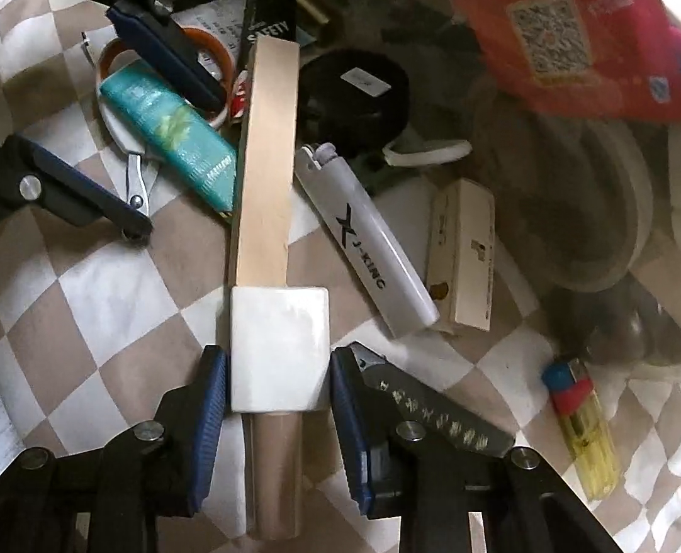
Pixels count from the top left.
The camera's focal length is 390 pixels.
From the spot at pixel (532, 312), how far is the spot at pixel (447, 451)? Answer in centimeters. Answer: 13.0 cm
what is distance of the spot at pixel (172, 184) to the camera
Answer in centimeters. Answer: 14.3 cm
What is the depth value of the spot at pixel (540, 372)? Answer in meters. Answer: 0.174 m
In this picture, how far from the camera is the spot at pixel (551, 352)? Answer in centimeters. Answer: 17.9 cm
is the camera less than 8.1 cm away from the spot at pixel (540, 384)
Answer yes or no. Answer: no
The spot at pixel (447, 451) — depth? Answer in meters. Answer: 0.076 m
